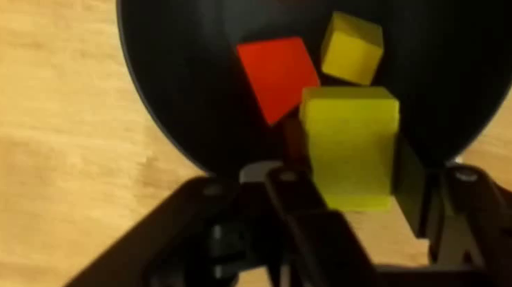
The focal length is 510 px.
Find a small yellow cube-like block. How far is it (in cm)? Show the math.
Pixel: (354, 36)
Edge pixels: (324, 40), (380, 58)
Span in pixels = √((380 - 324)² + (58 - 40)²) = 59 px
Physical span ≈ 3.0 cm
Distance from the camera = focal length · physical span / span in pixels = 510 · 3.0 / 59 = 25.9 cm
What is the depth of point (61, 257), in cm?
30.2
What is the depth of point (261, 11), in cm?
26.9
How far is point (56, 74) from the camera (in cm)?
27.8
